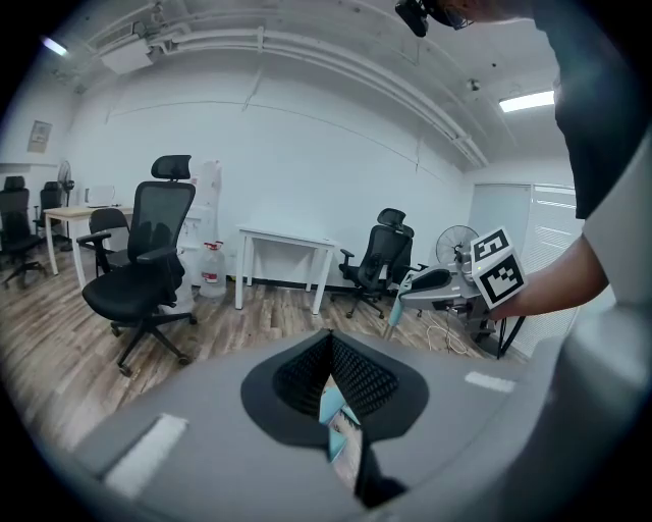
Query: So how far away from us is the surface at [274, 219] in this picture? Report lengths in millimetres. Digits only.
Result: 1574
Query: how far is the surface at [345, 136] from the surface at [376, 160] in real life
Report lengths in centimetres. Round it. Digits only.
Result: 47
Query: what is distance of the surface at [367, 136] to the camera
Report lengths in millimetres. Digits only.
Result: 1543
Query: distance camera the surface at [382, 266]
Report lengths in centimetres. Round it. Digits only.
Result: 142
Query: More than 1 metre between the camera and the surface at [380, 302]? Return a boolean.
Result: True
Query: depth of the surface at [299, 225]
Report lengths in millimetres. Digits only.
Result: 1657
